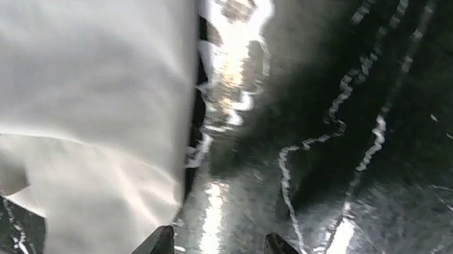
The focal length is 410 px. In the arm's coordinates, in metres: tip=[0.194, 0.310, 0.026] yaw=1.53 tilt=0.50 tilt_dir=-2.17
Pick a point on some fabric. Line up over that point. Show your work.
Fabric: pixel (46, 41)
Where the gripper would land: (232, 215)
Error right in the picture ≈ -0.070 m
Error up in the picture ≈ 0.062 m
Picture right, in the arm's axes = (cos(yaw), sin(yaw)) = (cos(1.53), sin(1.53)) = (0.041, 0.999)
Picture up, in the arm's axes = (-sin(yaw), cos(yaw)) = (-0.999, 0.041)
Move = error right × picture right + error up × picture up = -0.070 × (0.041, 0.999) + 0.062 × (-0.999, 0.041) = (-0.065, -0.067) m
New position = tip + move = (0.194, 0.310) + (-0.065, -0.067) = (0.129, 0.243) m
Length of the move = √((-0.065)² + (-0.067)²) = 0.093 m
Lined up before moving (within 0.02 m)? 0.093 ≥ 0.02, so no
